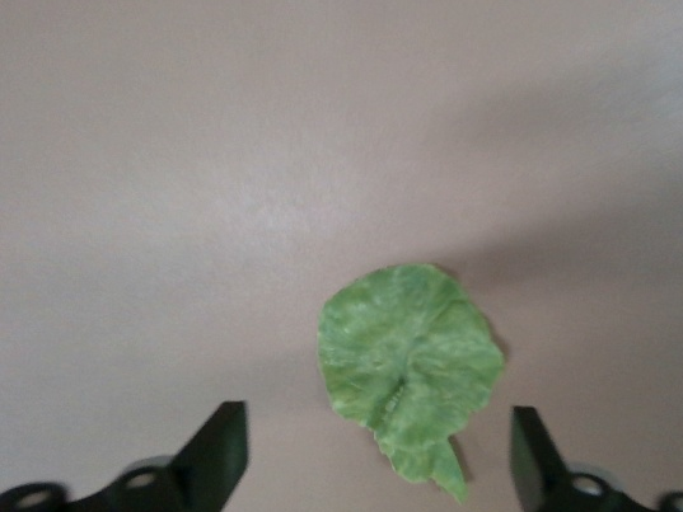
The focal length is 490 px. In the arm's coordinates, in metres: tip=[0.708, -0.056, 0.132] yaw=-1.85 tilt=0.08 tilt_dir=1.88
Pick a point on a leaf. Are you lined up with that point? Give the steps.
Leaf: at (411, 362)
Where the gripper would land: (408, 323)
Offset right in the image ~ 0.002 m
Offset up in the image ~ -0.023 m
Image right, in the arm's axes = (cos(yaw), sin(yaw)) = (cos(-1.85), sin(-1.85)) = (-0.276, -0.961)
Image up, in the arm's axes = (-sin(yaw), cos(yaw)) = (0.961, -0.276)
Move = offset right * image right + offset up * image up = 0.002 * (-0.276, -0.961) + (-0.023) * (0.961, -0.276) = (-0.023, 0.004) m
Goal = tip + move = (0.708, -0.056) + (-0.023, 0.004) = (0.685, -0.052) m
Distance to move = sqrt((-0.023)**2 + 0.004**2) = 0.023 m
Lined up (within 0.02 m)? 0.023 >= 0.02, so no
